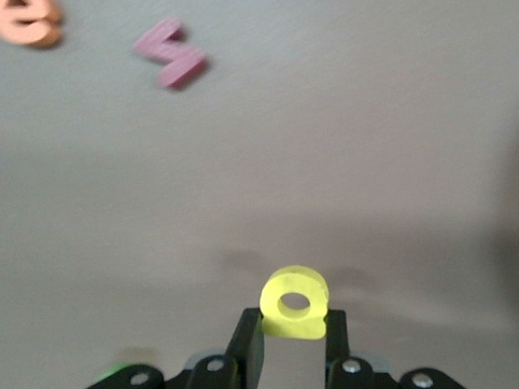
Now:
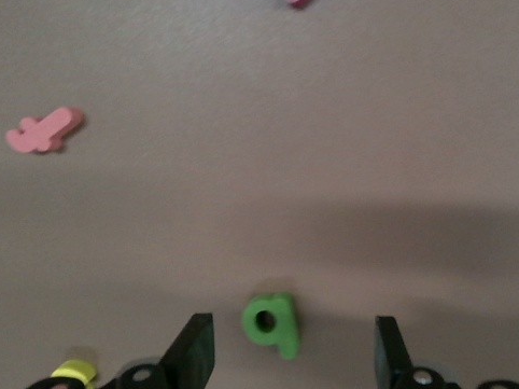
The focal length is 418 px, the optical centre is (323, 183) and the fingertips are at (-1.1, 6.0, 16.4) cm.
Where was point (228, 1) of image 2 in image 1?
[105, 76]
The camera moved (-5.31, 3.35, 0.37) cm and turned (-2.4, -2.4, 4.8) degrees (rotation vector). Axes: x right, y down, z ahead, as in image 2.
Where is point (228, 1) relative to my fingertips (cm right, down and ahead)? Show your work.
In image 1: (105, 76)
Lens distortion: small
Without the rotation = (105, 76) rotated by (2.4, 2.4, -4.8) degrees = (116, 77)
Parallax in x = 116 - 228 = -112 px
Pixels from centre = 116 - 323 = -207 px
Depth = (focal length * move right - pixels from centre * move ahead) / parallax = (418 * (-5.31) - (-207) * 0.37) / (-112) = (-2219.58 - (-76.59)) / (-112) = -2142.99 / (-112) = 19.1 cm
Right of the camera = (x - centre x) * depth / focal length = (228 - 323) * 19.1 / 418 = -4.3 cm
Down from the camera = (y - centre y) * depth / focal length = (1 - 183) * 19.1 / 418 = -8.3 cm
From the fingertips = (right, down, depth) - fingertips = (-4.3, -8.3, 19.1) - (-1.1, 6.0, 16.4) = (-3.2, -14.3, 2.7) cm
Between the fingers? no
